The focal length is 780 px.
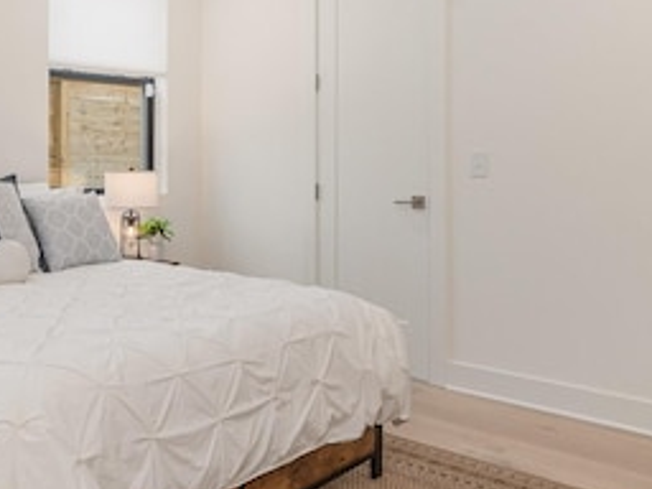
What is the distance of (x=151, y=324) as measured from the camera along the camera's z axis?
2354 millimetres

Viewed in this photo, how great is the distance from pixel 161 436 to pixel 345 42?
3.03m

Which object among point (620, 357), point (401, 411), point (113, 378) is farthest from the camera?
point (620, 357)

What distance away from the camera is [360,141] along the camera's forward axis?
14.8 ft

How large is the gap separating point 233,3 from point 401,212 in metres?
1.84

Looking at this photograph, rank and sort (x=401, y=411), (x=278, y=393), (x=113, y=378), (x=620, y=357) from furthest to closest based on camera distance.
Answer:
(x=620, y=357) > (x=401, y=411) > (x=278, y=393) > (x=113, y=378)

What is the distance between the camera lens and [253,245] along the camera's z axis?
5.10 m

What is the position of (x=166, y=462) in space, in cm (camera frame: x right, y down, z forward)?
(-42, 56, 204)

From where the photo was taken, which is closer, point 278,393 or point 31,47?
point 278,393

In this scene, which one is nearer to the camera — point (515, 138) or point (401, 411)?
point (401, 411)

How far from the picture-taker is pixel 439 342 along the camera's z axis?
14.0 feet

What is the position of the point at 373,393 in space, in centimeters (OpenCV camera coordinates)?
(15, 52, 286)

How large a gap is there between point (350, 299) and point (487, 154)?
145 centimetres

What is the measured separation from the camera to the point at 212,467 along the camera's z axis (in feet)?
7.13

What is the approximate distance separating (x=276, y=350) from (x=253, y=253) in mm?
2671

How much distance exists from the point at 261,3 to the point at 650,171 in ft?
8.21

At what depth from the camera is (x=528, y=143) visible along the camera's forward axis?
3.92 metres

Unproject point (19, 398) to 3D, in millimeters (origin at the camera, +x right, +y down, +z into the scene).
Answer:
(-714, 357, 1755)

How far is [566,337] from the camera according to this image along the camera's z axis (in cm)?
391

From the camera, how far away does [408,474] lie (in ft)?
10.2

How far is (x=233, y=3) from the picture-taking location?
5005mm

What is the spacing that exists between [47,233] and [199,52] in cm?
214

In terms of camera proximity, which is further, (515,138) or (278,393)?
(515,138)
